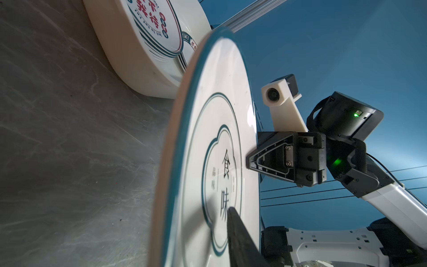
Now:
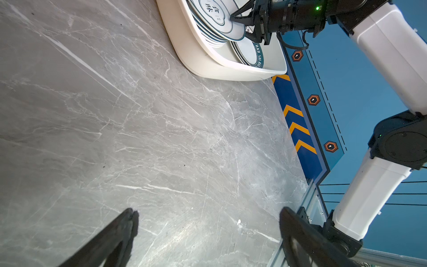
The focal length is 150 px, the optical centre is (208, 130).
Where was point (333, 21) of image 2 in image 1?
moved
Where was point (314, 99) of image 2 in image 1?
hidden
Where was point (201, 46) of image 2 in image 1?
[147, 63]
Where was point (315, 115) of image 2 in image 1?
hidden
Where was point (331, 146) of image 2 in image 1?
hidden
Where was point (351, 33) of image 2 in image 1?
moved
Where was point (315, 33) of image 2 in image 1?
moved
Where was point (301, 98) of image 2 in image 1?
hidden
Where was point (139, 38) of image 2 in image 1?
[42, 32]
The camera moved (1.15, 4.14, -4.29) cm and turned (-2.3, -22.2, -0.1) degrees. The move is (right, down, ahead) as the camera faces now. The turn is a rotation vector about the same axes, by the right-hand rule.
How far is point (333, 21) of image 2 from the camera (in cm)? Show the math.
Same point in image 1: it moved, so can't triangulate
Depth by eye ≈ 30.2 cm
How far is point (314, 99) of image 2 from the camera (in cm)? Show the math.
Same point in image 1: hidden, so can't triangulate
Depth by eye ≈ 64.5 cm
